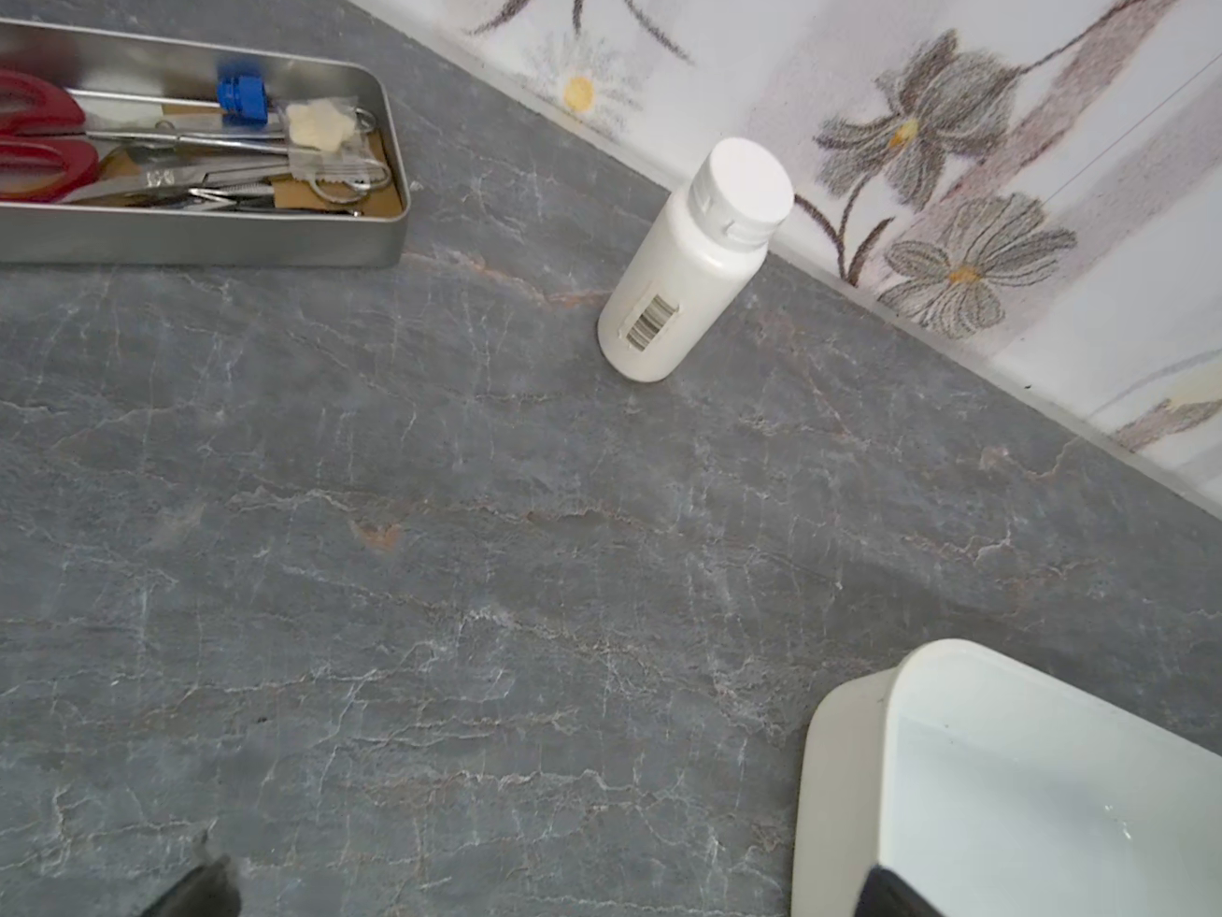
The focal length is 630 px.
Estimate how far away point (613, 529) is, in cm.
30.3
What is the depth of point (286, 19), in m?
0.34
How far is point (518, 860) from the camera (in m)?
0.24
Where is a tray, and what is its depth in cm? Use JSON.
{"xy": [123, 73], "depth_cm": 27.7}
